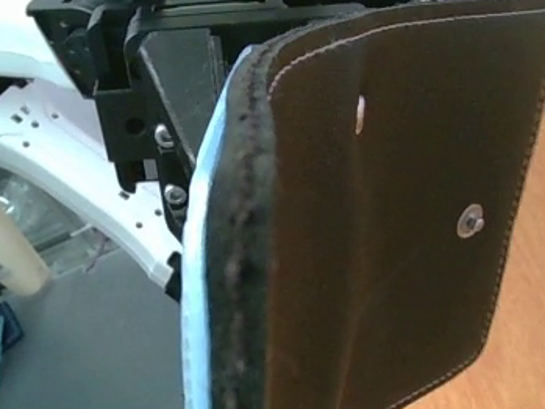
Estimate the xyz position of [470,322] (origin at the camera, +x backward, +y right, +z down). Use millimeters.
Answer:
(-153, 49, 29)

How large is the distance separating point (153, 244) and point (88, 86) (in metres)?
0.173

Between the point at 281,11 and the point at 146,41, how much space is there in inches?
1.52

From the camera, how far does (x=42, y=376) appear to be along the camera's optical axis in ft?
2.271

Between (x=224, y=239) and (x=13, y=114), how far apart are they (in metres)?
0.453

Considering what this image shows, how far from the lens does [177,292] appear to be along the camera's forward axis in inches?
19.39

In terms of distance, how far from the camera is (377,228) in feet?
0.406

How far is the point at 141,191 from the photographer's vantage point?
0.478 metres

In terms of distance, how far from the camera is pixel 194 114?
150mm

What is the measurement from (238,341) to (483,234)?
0.309ft

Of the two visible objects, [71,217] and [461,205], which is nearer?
[461,205]

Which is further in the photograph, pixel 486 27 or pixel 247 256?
pixel 486 27

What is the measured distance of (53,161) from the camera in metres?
0.466

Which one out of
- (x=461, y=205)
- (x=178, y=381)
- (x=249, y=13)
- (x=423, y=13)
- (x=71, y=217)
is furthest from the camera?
(x=71, y=217)

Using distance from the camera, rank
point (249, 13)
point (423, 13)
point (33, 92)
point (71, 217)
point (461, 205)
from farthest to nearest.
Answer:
point (71, 217), point (33, 92), point (249, 13), point (461, 205), point (423, 13)

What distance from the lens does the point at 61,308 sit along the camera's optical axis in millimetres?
782

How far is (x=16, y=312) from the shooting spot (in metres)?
0.821

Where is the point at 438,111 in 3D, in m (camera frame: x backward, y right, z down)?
(-0.123, 0.032, -0.018)

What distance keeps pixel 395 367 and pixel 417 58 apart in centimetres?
7.1

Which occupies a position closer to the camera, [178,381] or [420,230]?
[420,230]

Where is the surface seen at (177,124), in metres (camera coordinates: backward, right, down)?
(-0.149, -0.023, -0.019)

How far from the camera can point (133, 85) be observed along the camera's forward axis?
0.185m

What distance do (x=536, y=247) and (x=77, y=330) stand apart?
0.516m
